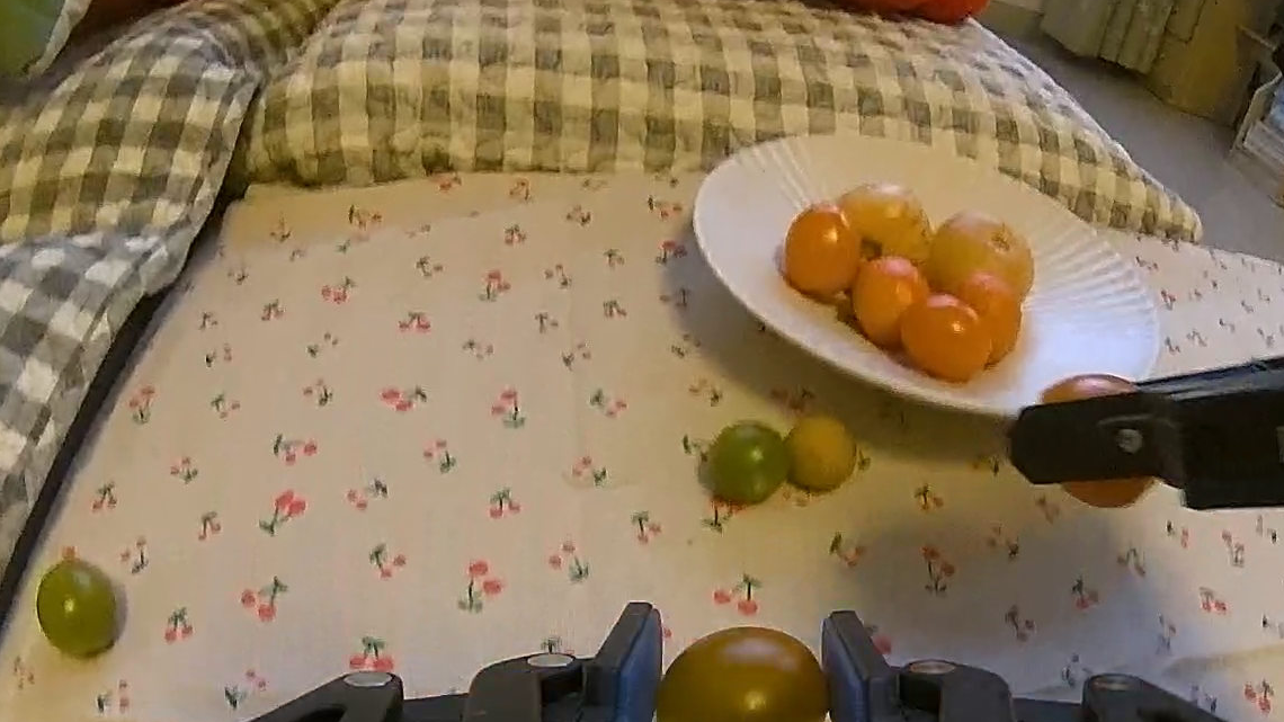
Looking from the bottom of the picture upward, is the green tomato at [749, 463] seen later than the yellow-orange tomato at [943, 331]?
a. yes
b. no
b.
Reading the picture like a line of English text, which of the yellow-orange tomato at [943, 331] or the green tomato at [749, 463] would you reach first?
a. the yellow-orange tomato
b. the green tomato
b.
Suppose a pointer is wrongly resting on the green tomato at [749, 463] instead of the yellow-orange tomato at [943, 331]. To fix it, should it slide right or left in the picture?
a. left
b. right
b.
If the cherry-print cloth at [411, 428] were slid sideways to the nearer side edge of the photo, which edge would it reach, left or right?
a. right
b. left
b.
